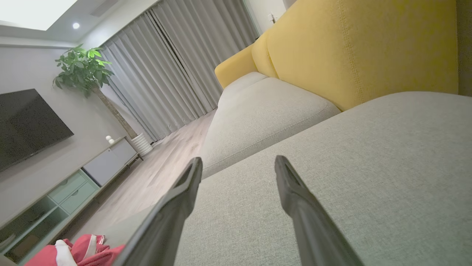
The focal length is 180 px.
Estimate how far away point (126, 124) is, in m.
3.119
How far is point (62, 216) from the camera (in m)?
1.724
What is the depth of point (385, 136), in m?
0.283
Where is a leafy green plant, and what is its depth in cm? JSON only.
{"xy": [80, 67], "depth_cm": 247.6}
